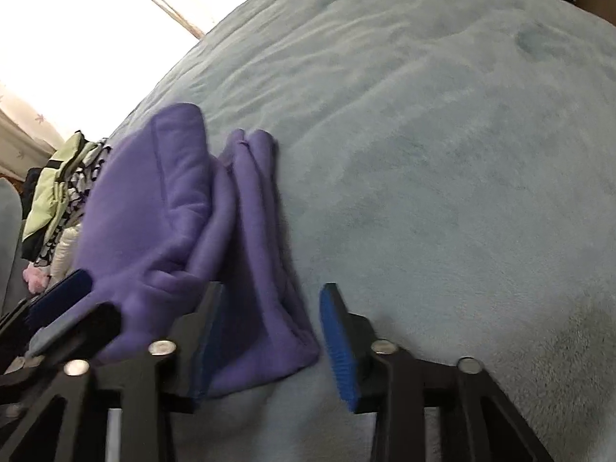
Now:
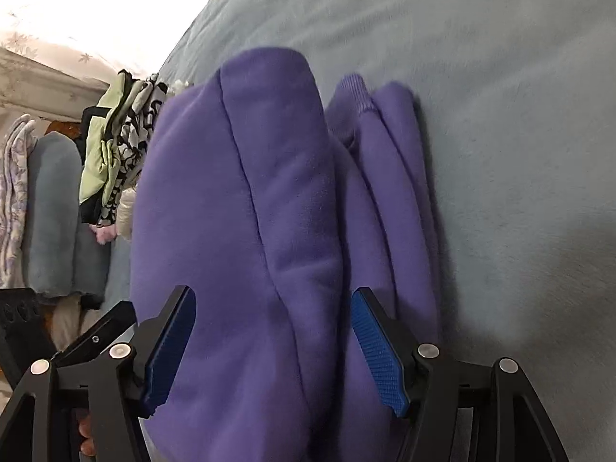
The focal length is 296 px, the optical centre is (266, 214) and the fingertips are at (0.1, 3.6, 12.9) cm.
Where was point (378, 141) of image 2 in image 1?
[242, 158]
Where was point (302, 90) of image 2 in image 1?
[195, 124]
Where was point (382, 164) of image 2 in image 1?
[243, 169]
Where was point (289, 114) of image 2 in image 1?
[186, 136]
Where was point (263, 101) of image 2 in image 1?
[175, 130]
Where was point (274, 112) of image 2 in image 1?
[179, 135]
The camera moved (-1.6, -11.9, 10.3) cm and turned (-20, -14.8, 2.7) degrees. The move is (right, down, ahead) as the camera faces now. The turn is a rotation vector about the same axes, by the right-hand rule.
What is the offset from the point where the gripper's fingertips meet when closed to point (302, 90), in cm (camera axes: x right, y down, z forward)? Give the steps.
In image 1: (195, 124)
Lens distortion: small
With the camera's turn undone = (195, 124) rotated by (20, 14.8, -2.7) degrees = (260, -1)
Parallax in y = -1 - 90 = -91 px
Pixels from centre = -1 - 214 = -215 px
Depth = (focal length * move down - pixels from centre * move ahead) / parallax = (296 * (-11.9) - (-215) * 10.3) / (-91) = (-3522.4 - (-2214.5)) / (-91) = -1307.9 / (-91) = 14.4 cm
Right of the camera ~ 1.9 cm
Down from the camera ~ -6.5 cm
From the fingertips = (right, down, depth) - fingertips = (1.9, -6.5, 14.4) - (0.1, 3.6, 12.9) = (1.8, -10.1, 1.5) cm
Between the fingers? no
